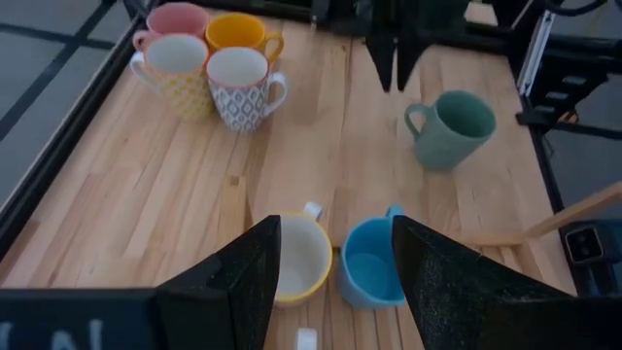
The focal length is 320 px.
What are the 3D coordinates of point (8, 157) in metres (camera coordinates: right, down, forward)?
(-1.525, -0.102, 1.557)

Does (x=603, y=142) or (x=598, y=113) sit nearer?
(x=603, y=142)

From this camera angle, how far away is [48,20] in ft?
6.938

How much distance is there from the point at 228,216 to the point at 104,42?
2.420 m

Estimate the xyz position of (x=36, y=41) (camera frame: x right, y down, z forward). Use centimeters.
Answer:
(-178.3, -88.2, 200.6)

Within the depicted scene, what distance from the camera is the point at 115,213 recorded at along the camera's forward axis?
411 millimetres

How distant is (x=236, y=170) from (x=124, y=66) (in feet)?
0.998

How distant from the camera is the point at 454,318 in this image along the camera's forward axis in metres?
0.070

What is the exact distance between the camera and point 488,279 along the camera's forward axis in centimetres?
6.3

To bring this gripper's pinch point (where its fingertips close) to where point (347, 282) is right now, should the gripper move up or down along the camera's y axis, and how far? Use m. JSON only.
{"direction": "down", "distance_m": 0.087}

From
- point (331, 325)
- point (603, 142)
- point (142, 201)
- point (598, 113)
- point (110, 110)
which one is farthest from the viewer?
point (598, 113)

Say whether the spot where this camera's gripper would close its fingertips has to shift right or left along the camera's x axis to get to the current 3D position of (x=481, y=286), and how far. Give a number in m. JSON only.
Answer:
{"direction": "right", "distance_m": 0.023}

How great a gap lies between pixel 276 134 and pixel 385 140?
0.588 ft

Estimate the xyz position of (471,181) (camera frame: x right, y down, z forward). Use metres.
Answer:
(0.252, 0.005, 0.497)

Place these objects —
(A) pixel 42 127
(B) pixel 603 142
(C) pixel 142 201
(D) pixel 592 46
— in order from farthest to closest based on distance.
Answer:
(B) pixel 603 142 > (A) pixel 42 127 > (D) pixel 592 46 > (C) pixel 142 201

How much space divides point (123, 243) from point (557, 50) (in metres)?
0.902

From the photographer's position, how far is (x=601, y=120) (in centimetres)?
202.3

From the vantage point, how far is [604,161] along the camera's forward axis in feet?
5.817

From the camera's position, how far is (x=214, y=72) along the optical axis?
42.8 centimetres

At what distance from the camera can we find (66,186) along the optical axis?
42.3 centimetres

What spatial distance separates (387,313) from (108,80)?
0.562m

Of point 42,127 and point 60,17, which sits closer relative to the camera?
point 42,127

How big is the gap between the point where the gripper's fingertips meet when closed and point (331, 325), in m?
0.303

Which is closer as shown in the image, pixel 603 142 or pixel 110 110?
pixel 110 110

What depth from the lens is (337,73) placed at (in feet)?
1.950

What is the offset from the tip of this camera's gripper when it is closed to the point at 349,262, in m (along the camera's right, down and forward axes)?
(0.036, 0.088, 0.291)

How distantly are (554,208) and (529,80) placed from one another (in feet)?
0.949
